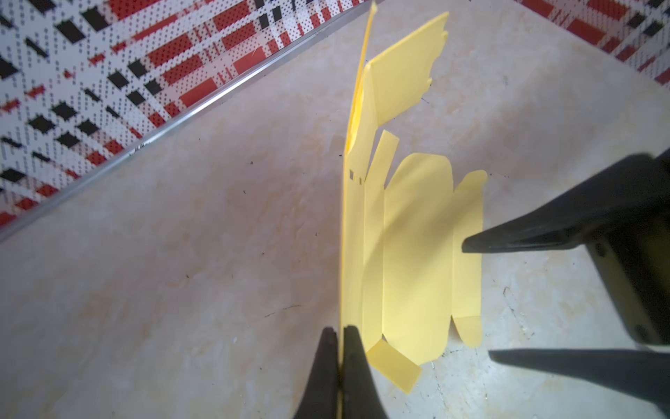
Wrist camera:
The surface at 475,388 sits 268 millimeters from the camera.
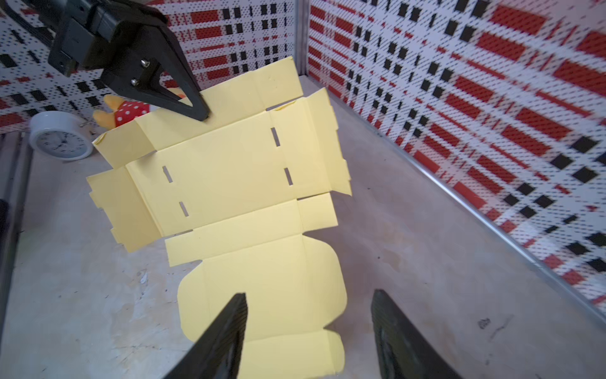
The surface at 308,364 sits 233 millimeters from the camera.
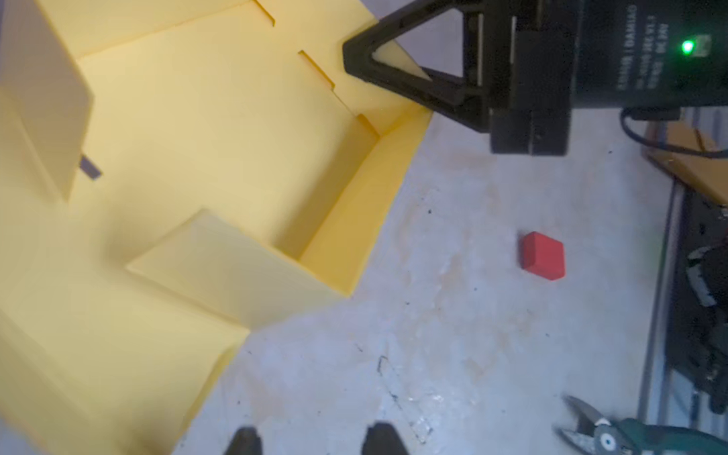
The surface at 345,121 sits 247 millimeters from the camera.
